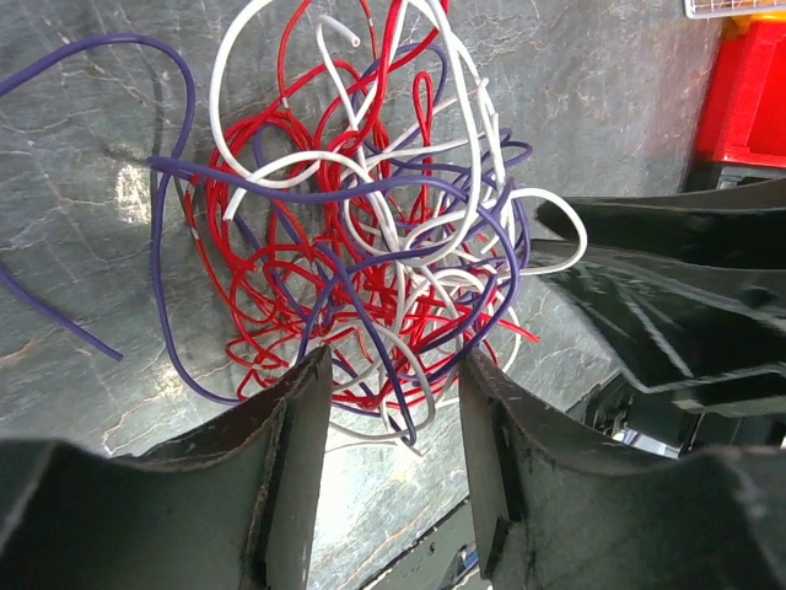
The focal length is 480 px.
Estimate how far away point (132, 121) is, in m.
0.122
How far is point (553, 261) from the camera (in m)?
0.184
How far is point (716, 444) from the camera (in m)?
0.444
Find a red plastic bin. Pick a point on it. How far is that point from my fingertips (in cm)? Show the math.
Where the fingertips would meet: pixel (392, 359), depth ≈ 14.9 cm
Red plastic bin: pixel (743, 119), depth ≈ 44.8 cm
Forward = object depth − fingertip depth = 44.8 − 14.9 = 29.9 cm
Right of the fingertips ≈ 32.5 cm
Down from the fingertips ≈ -18.5 cm
Straight-line distance = √(forward² + right² + down²) = √(29.9² + 32.5² + (-18.5)²) = 47.9 cm
